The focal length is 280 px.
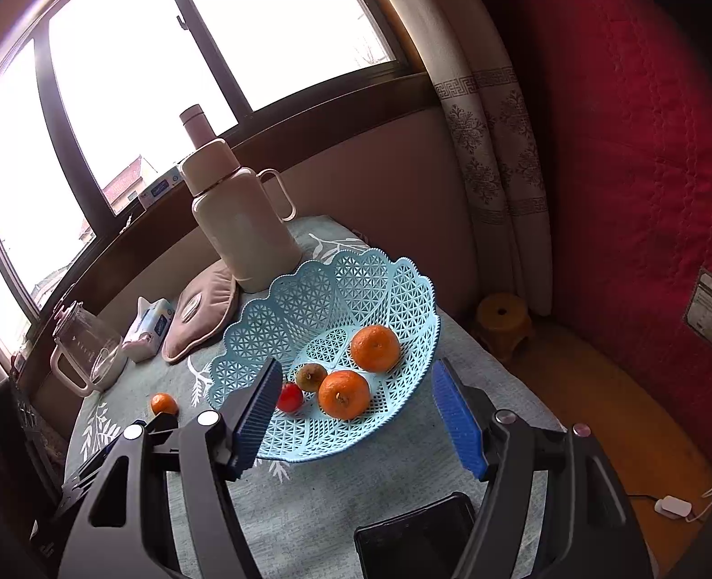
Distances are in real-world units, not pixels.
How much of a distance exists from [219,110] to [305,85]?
0.256 metres

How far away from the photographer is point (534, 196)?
0.672 meters

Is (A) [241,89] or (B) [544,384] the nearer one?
(A) [241,89]

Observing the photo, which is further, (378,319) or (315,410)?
(378,319)

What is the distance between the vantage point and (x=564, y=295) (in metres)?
0.799

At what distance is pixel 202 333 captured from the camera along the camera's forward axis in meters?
0.366

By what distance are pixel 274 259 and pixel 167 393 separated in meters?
0.271

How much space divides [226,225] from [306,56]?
2.087 ft

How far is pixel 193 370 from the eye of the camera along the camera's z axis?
335 mm

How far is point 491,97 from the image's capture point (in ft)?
1.800

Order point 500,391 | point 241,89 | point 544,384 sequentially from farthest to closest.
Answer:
point 544,384
point 241,89
point 500,391

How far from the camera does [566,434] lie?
6.2 cm

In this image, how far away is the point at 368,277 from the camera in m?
0.285

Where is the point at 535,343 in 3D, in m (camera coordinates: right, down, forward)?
(0.679, 0.201, 0.876)

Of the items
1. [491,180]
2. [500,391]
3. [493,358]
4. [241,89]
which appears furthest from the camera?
[491,180]

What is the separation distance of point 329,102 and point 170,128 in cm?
45.9

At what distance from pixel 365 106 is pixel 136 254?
2.294ft

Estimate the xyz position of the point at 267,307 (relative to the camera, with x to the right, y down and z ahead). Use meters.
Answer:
(-0.100, 0.020, 0.303)

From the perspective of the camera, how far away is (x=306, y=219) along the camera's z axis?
59.7 cm

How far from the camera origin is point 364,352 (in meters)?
0.216

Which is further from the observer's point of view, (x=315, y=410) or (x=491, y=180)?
(x=491, y=180)

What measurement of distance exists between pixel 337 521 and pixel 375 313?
0.639 feet

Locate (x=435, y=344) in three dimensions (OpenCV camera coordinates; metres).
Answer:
(0.050, 0.034, 0.168)
